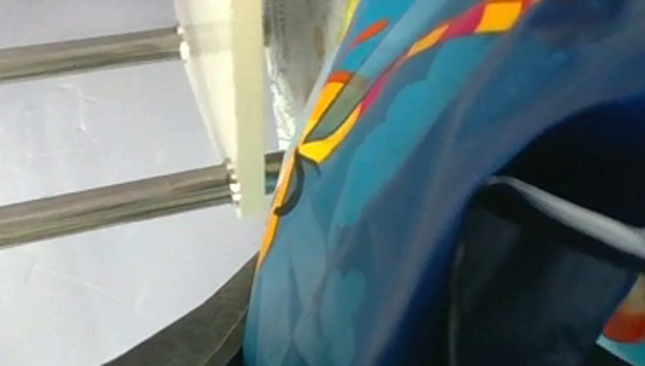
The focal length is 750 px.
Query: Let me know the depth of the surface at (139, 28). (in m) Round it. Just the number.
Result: 0.62
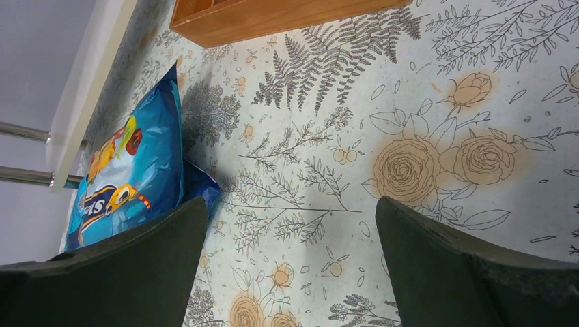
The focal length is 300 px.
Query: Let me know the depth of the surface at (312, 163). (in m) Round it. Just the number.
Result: 0.22
